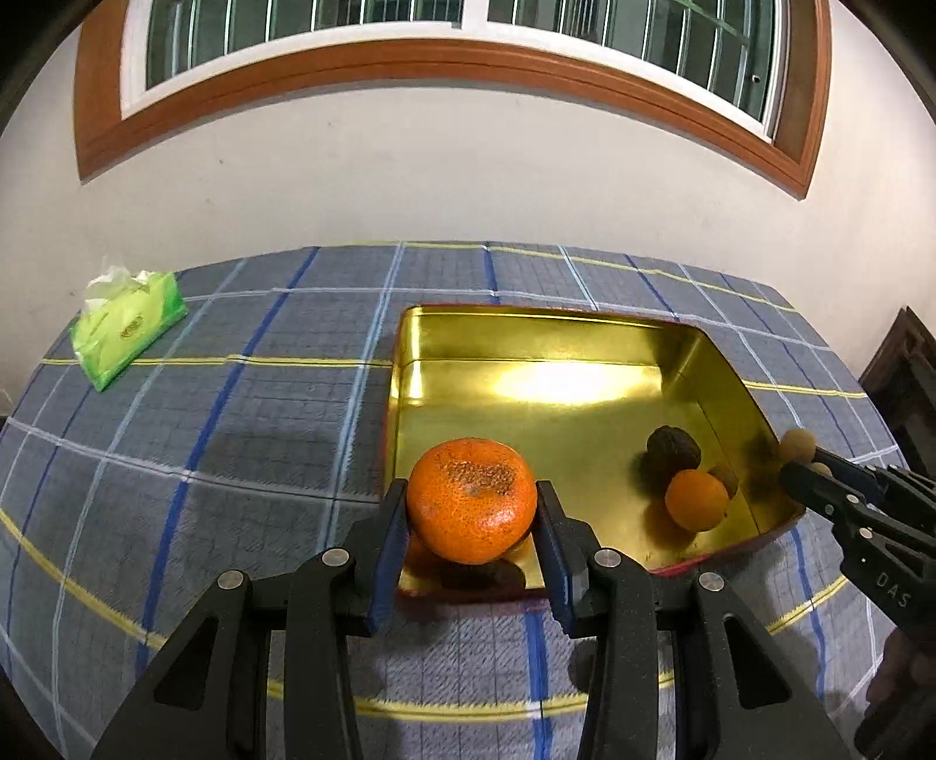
the large orange mandarin at (472,489) physical width - 3.8 cm
more remote of the dark brown fruit at (732,479) and the large orange mandarin at (472,489) - the dark brown fruit
